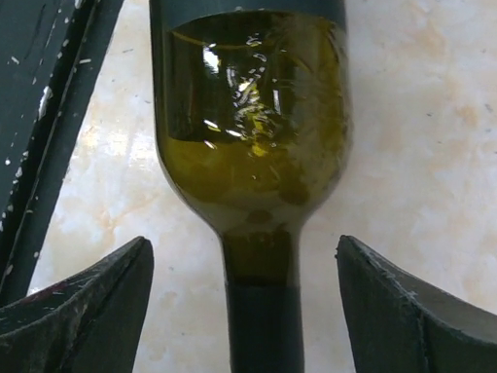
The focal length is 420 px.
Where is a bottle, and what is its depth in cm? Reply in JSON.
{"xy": [248, 32], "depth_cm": 12.6}
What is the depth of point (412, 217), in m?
0.235
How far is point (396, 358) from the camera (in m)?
0.089
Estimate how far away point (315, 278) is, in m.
0.228
